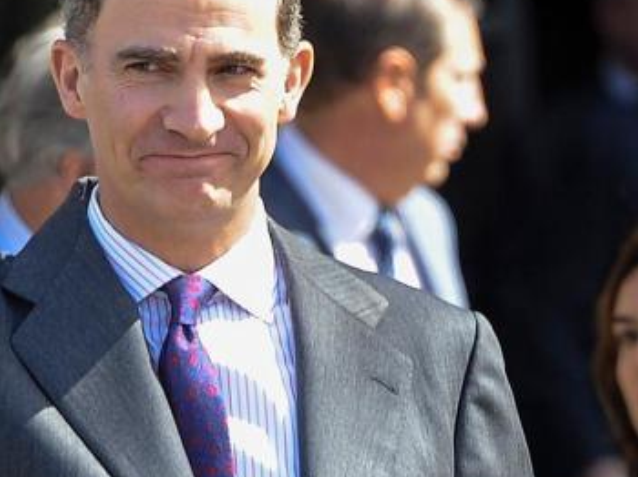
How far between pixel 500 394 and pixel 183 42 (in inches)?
26.1

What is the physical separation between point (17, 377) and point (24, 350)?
0.06m

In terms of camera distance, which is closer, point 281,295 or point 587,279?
point 281,295

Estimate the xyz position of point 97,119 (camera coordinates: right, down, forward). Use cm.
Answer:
(-26, -14, 680)

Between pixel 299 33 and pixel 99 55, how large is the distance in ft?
1.17

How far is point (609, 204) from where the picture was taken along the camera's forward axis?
14056 millimetres

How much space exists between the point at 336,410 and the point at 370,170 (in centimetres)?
487

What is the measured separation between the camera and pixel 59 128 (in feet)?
31.2

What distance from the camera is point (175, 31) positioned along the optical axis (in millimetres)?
6753

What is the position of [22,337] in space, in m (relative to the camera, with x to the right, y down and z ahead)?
(-0.34, 0.12, 6.60)

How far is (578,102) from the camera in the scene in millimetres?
14914

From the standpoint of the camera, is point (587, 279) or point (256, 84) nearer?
point (256, 84)

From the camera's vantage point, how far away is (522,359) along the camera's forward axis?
13.5 meters

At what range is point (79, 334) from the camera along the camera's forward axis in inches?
261

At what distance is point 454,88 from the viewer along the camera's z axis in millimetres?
11787

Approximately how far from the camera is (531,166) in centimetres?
1431

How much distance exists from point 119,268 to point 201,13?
0.32 metres

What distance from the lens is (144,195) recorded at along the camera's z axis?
6742 millimetres

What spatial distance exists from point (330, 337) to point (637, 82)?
9.82 metres

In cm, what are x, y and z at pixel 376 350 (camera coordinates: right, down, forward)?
(7, 14, 691)

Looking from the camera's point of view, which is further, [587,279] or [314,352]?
[587,279]
